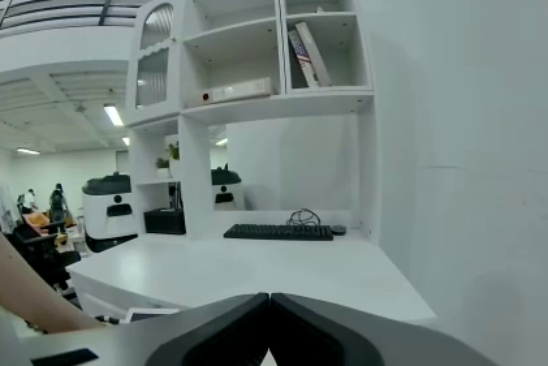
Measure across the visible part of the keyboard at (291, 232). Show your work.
Real span ≈ 41.4 cm
Opposite edges: (227, 231), (332, 233)
Span in pixels = √((332 - 227)² + (233 - 231)²) = 105 px
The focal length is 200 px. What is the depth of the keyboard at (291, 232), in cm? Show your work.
Depth = focal length · real span / span in pixels = 200 · 41.4 / 105 = 78.9 cm
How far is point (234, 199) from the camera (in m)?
1.579
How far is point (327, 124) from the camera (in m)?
1.009
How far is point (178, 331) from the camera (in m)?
0.063
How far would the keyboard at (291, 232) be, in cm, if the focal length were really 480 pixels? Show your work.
Depth = focal length · real span / span in pixels = 480 · 41.4 / 105 = 189.3 cm
